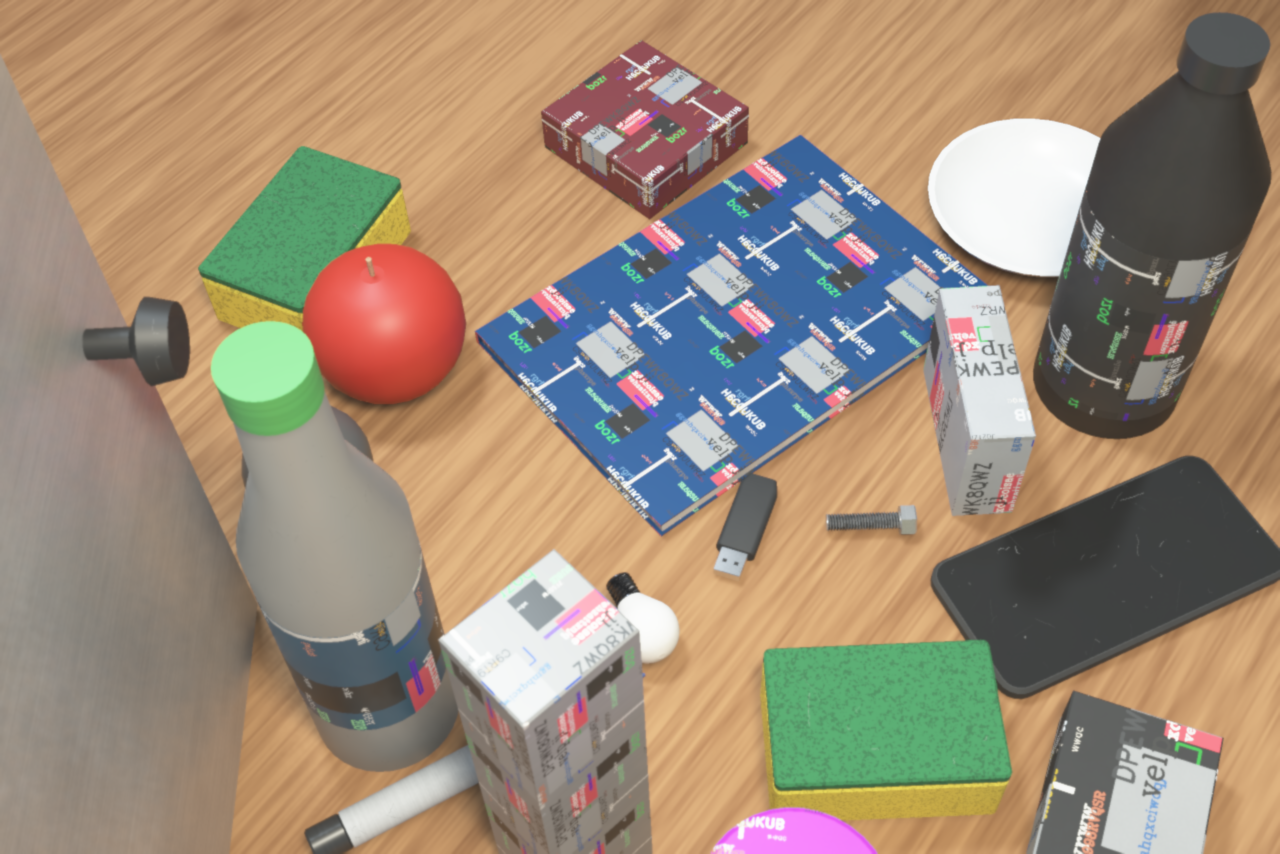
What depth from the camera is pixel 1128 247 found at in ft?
2.021

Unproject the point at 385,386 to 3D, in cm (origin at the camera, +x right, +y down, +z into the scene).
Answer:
(-11.4, -1.8, 69.5)

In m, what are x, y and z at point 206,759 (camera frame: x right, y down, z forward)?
(-0.162, 0.124, 0.580)

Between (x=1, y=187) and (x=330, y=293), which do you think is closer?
(x=1, y=187)

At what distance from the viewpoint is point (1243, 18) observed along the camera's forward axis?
57.0 cm

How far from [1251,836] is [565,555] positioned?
30.0 cm

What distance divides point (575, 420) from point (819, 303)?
13.5 cm

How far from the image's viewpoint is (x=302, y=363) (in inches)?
17.88

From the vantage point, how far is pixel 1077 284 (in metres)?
0.656

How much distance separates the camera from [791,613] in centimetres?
66.2

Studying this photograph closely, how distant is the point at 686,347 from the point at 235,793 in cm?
28.6

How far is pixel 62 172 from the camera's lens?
0.830 meters

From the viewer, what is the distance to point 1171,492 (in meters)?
0.683

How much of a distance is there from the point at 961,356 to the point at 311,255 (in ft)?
1.010

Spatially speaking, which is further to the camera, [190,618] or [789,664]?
[789,664]

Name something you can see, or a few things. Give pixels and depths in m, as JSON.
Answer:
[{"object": "book", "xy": [727, 329], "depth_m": 0.742}]

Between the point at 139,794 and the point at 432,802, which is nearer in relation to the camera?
the point at 139,794

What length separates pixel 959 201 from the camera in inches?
31.11
